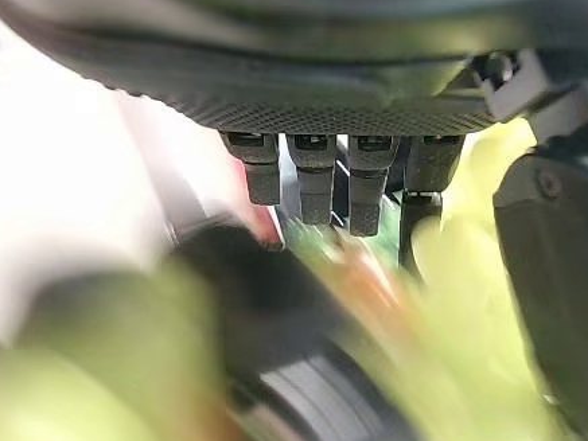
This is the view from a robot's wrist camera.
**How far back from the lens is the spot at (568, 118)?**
5.5 centimetres

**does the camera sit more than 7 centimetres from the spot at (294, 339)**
yes

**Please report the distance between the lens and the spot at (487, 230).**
13.1 centimetres

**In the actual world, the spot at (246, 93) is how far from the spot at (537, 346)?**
6.9 centimetres

